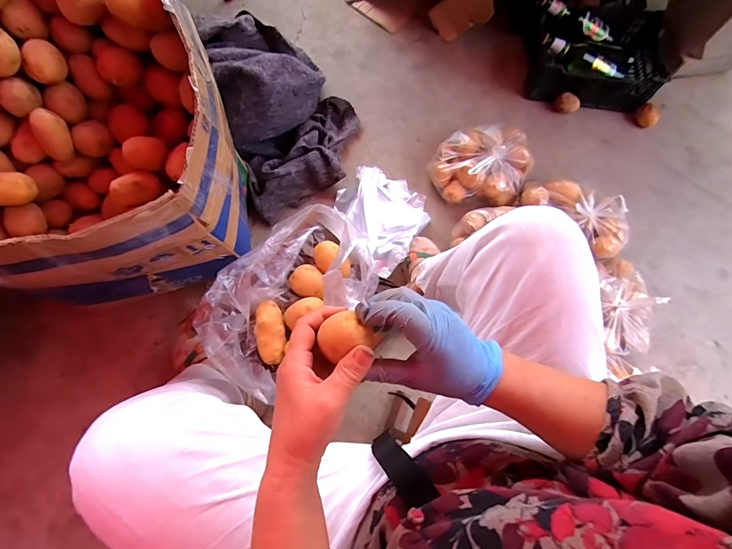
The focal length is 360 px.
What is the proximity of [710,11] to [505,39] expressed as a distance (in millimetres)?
479

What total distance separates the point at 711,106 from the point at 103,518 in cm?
142.5

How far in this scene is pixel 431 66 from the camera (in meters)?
1.066

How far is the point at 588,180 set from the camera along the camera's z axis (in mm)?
929

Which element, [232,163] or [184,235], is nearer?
[184,235]

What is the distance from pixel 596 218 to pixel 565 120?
1.054ft

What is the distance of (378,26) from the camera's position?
1089mm

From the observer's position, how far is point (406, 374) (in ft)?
0.981

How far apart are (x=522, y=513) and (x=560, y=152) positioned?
3.072 feet

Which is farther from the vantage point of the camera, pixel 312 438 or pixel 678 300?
pixel 678 300

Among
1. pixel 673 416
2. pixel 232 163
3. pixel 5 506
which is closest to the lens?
pixel 673 416

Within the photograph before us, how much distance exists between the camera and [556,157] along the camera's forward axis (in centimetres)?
94.8

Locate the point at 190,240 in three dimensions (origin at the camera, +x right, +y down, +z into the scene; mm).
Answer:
(-218, -42, 444)

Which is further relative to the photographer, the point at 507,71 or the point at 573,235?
the point at 507,71

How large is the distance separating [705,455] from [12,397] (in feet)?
4.338

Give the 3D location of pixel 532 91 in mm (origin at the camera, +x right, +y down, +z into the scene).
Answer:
(458, -501, 982)

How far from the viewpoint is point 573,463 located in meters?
0.324

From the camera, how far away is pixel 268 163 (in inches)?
35.23

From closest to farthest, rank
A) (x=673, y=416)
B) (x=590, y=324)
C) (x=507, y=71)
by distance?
(x=673, y=416)
(x=590, y=324)
(x=507, y=71)

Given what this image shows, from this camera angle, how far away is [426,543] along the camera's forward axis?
0.947 feet

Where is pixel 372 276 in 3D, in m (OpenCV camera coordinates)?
(0.009, 0.003, 0.534)

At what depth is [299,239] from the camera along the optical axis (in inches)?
23.40

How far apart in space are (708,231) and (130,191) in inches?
48.78
